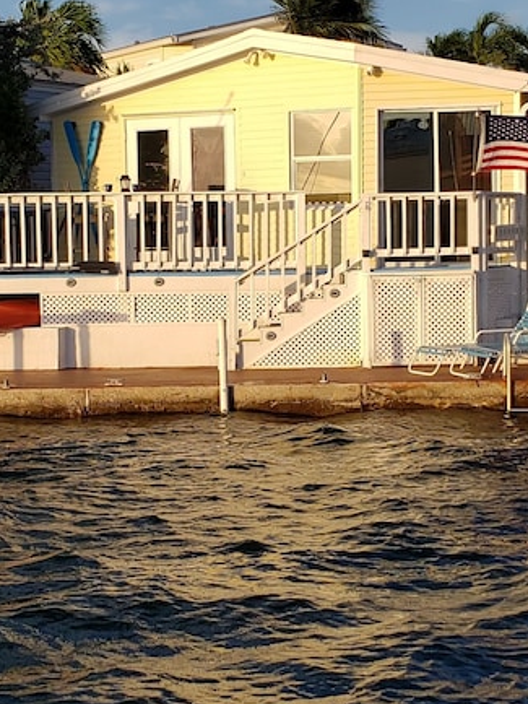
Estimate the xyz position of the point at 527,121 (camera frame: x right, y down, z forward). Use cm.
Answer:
(340, -298, 1610)

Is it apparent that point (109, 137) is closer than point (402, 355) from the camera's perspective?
No

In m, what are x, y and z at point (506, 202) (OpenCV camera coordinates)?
(3.32, -2.05, 17.15)

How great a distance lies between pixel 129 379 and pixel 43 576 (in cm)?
636

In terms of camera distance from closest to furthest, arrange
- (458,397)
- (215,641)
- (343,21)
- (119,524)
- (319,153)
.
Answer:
(215,641), (119,524), (458,397), (319,153), (343,21)

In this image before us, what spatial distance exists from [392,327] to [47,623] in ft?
28.3

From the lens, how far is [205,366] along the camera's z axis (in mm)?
16393

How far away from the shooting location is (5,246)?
53.5ft

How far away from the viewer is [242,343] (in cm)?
1611

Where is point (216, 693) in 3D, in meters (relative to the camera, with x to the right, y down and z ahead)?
(-0.26, 1.86, 6.98)

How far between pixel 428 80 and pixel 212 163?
138 inches

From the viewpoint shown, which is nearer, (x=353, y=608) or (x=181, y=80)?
(x=353, y=608)

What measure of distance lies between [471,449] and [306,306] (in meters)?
3.91

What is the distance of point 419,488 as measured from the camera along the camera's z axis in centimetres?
1132

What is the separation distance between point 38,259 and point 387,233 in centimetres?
450

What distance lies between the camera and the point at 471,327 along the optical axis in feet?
52.5

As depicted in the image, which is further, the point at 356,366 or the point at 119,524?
the point at 356,366

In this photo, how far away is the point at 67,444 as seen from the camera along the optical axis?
43.8 feet

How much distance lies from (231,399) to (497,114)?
19.7ft

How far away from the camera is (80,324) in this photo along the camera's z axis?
53.9 ft

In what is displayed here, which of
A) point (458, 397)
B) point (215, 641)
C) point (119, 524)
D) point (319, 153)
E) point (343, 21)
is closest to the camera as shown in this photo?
point (215, 641)

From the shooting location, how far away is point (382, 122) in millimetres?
17806

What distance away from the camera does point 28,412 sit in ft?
48.2
